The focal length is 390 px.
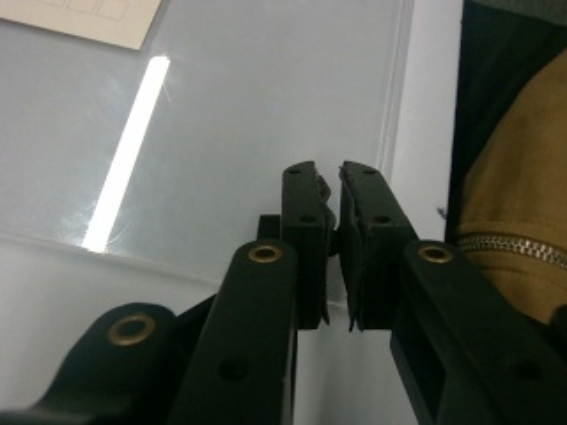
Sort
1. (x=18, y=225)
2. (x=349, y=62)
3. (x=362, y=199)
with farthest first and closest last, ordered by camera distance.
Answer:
(x=349, y=62) → (x=18, y=225) → (x=362, y=199)

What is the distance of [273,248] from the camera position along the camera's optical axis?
7.9cm

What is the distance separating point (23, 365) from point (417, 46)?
0.166m

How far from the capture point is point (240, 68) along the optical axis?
0.463ft

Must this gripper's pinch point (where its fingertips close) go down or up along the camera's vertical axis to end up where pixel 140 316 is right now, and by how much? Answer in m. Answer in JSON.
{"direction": "down", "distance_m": 0.022}

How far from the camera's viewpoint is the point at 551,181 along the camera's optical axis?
0.156 m

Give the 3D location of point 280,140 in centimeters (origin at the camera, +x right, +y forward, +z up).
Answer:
(-0.1, 12.8, 2.4)

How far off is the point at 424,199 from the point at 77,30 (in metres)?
0.137

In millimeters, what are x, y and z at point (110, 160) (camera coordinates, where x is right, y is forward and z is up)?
(-57, 130, 17)

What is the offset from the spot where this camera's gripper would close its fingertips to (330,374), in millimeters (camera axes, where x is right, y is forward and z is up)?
(3, 2, -51)

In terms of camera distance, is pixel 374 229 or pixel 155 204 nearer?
pixel 374 229

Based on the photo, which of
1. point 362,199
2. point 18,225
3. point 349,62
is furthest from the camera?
point 349,62

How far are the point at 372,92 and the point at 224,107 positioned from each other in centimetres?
5.4

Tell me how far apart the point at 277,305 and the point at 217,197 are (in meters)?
0.066

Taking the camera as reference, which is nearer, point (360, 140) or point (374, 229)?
point (374, 229)

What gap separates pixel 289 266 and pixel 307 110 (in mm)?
79

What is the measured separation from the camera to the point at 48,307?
4.51 inches

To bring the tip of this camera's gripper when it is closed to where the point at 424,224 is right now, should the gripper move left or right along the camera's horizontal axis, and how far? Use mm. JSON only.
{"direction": "right", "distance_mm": 35}

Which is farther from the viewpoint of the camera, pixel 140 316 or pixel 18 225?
pixel 18 225

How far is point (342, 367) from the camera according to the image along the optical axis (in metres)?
0.109

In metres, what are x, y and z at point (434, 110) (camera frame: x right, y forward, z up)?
(0.055, 0.136, 0.037)

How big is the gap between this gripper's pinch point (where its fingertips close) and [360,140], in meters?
0.035

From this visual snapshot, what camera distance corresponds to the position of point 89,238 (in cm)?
12.2

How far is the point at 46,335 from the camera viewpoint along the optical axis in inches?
4.40

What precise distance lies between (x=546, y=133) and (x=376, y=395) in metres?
0.142

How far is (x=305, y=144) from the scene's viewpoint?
4.94 inches

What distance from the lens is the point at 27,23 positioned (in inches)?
5.61
